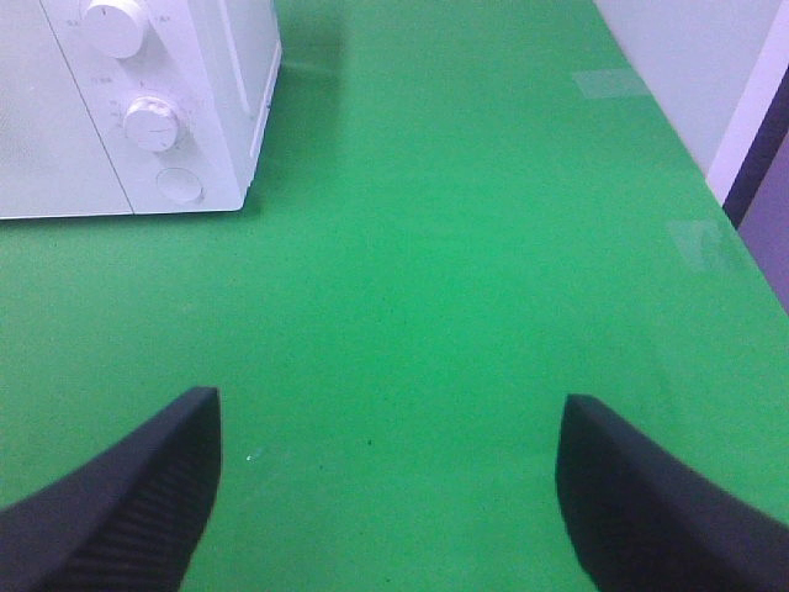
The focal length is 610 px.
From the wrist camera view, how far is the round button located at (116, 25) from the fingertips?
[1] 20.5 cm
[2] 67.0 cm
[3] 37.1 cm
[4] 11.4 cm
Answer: 3
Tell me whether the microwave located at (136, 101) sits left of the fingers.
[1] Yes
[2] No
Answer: 1
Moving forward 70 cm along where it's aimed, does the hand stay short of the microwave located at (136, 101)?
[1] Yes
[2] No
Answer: 2
